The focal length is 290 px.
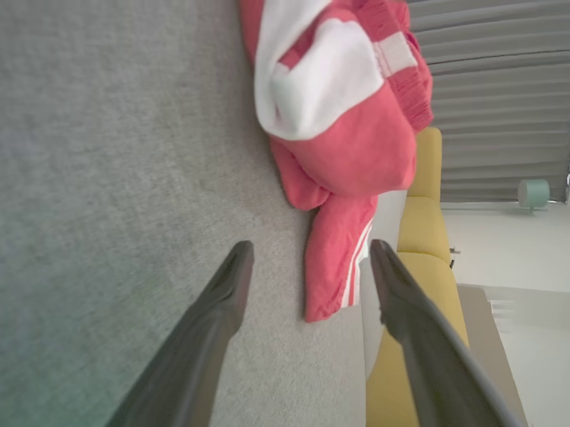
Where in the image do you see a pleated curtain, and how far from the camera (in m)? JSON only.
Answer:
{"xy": [499, 89], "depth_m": 2.879}

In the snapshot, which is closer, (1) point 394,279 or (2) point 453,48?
(1) point 394,279

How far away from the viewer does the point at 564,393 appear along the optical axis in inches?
48.25

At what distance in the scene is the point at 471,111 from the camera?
304.4cm

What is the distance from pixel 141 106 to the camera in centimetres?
9.4

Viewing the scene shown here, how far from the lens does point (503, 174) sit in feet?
10.147

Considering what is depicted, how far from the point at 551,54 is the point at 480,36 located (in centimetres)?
70.7

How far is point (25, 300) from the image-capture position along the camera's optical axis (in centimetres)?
6.9

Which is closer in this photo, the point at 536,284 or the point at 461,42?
the point at 536,284

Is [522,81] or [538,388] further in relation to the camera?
[522,81]

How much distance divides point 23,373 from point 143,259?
39 mm

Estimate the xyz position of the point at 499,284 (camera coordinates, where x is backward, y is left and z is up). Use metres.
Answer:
(-1.727, -1.380, -0.457)

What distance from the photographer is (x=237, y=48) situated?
13.5 centimetres

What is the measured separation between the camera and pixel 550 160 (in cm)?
287.2

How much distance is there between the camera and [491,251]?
84.28 inches

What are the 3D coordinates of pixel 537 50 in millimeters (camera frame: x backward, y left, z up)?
(-2654, -2500, 1635)

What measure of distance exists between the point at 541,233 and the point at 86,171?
3224 mm

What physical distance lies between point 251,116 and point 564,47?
13.062 ft
